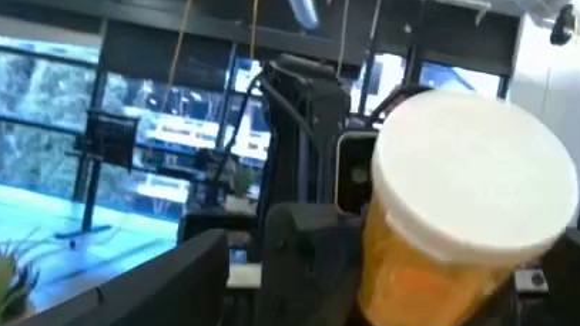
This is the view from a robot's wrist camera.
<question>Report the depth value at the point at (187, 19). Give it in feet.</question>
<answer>13.8</answer>
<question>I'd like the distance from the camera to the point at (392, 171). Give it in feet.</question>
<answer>0.3</answer>
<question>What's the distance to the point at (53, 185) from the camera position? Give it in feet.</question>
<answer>13.7</answer>
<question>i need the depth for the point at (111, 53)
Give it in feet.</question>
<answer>13.8</answer>
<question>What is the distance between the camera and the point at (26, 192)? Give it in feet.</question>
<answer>13.8</answer>
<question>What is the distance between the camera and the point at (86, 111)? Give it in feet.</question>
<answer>13.6</answer>
